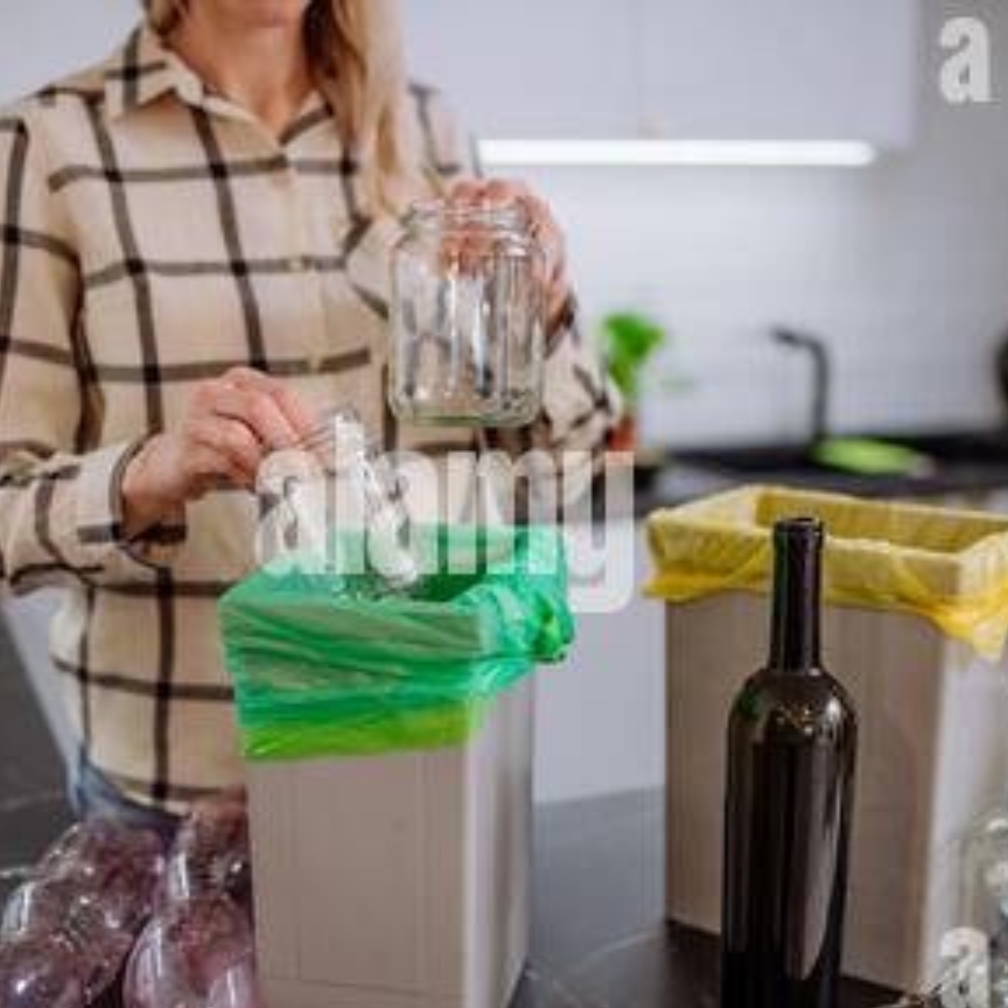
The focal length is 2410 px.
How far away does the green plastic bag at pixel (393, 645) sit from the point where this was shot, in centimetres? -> 135 cm.
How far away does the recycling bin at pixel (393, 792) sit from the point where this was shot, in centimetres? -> 137 cm.
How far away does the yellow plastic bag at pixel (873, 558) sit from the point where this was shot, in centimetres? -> 146 cm.
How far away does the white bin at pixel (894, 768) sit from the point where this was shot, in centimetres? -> 151 cm.
